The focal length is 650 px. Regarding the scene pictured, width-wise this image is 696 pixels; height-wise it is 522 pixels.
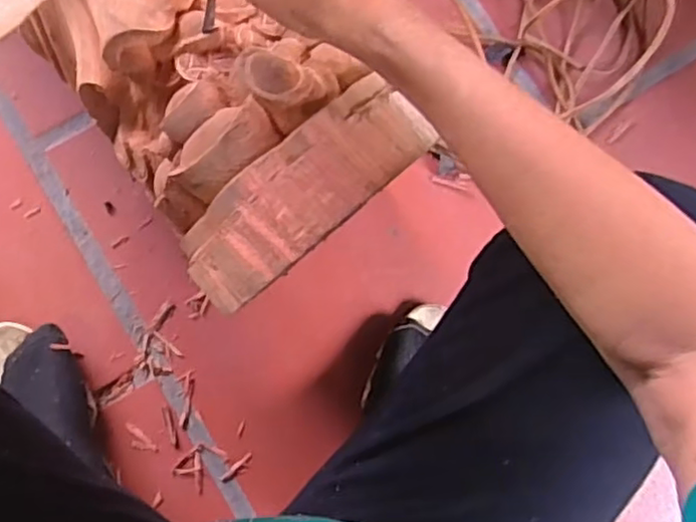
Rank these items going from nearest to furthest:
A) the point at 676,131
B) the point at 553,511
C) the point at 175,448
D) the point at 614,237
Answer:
the point at 614,237 < the point at 553,511 < the point at 175,448 < the point at 676,131

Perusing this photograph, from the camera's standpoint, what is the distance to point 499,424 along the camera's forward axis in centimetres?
40.1

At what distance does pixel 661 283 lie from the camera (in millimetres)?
307

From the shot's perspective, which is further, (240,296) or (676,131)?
(676,131)

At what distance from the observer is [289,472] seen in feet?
2.240

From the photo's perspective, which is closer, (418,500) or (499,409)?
(499,409)

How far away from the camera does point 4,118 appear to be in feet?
2.157

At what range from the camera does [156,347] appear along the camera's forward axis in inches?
26.32

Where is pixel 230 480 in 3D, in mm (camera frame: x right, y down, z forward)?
(-123, 224, 672)

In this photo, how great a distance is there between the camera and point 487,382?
40.1 centimetres

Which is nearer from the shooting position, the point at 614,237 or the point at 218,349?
the point at 614,237

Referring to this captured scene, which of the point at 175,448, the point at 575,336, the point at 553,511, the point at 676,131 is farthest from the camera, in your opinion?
the point at 676,131

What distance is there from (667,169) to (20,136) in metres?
0.736

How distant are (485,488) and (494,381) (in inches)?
2.72

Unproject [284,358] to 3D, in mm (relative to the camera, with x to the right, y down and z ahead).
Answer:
(-69, 102, 689)

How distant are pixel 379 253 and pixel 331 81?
0.312 meters

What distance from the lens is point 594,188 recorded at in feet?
1.022

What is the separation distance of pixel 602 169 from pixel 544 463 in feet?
0.573

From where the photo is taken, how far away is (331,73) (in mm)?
436

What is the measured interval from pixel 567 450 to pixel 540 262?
0.118m

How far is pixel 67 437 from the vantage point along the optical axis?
0.592m

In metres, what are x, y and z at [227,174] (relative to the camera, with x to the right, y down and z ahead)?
(-0.080, -0.057, 0.416)

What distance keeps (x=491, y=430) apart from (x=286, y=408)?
323 millimetres
